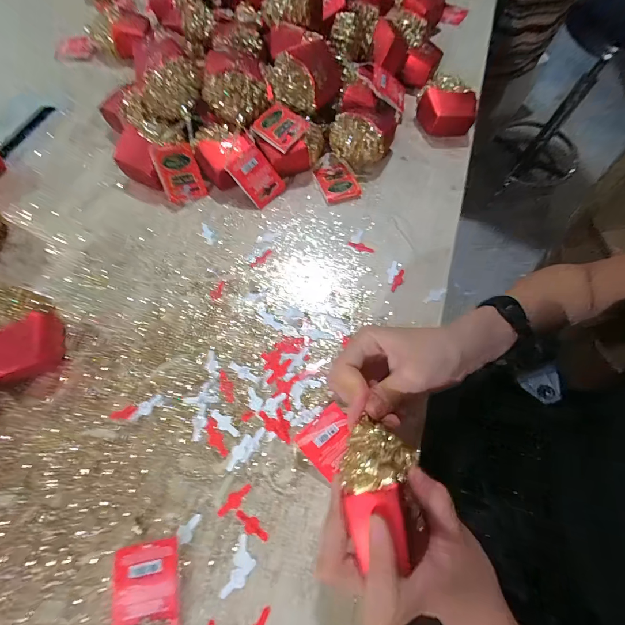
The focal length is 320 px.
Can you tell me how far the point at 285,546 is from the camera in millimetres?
243

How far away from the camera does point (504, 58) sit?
86.7 centimetres

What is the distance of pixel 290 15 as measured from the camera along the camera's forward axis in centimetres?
43.0

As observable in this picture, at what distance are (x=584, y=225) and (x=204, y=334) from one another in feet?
2.72

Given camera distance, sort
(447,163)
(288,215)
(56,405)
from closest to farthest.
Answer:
(56,405) < (288,215) < (447,163)

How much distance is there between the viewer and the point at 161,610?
22.2cm

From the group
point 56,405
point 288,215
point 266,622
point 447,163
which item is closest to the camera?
point 266,622

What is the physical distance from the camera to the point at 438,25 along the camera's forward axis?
1.857ft

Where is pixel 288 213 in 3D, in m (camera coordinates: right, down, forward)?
(-0.029, -0.120, 0.389)

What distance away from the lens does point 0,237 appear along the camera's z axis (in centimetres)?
35.6

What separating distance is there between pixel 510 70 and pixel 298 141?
0.93m

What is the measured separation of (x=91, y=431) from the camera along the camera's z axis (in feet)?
0.91

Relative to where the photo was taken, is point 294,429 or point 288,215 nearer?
point 294,429

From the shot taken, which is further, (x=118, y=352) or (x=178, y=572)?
(x=118, y=352)

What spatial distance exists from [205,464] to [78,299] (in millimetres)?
212

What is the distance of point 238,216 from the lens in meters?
0.38

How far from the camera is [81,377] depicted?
0.977 feet

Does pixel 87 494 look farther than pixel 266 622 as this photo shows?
Yes

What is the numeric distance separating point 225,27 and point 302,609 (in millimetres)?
698

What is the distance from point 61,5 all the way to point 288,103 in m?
0.60

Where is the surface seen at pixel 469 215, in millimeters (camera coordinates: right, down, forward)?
(635, -395, 1296)

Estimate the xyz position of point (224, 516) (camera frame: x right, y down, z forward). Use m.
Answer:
(-0.069, 0.160, 0.251)

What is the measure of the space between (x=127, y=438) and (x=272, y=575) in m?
0.16
